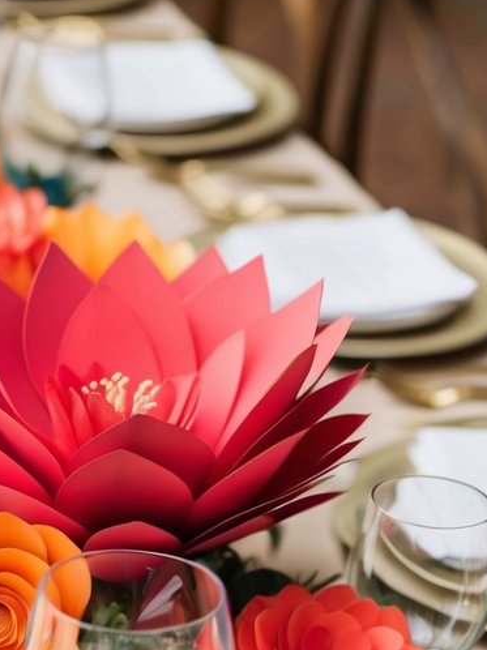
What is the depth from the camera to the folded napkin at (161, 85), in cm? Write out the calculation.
Opposite edges: (44, 95), (248, 85)
Actual size parallel to the image plane ~ 20.7 cm
Size in the image = sqrt((248 - 44)**2 + (95 - 85)**2) = 204 px
Focal length ~ 1770 px
Depth = focal length * actual size / size in the image = 1770 * 20.7 / 204 = 179.6 cm
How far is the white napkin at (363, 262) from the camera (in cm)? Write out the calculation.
Opposite edges: (216, 241), (476, 285)
Actual size parallel to the image plane ~ 20.9 cm
Size in the image = sqrt((476 - 216)**2 + (285 - 241)**2) = 264 px
Depth = focal length * actual size / size in the image = 1770 * 20.9 / 264 = 140.1 cm
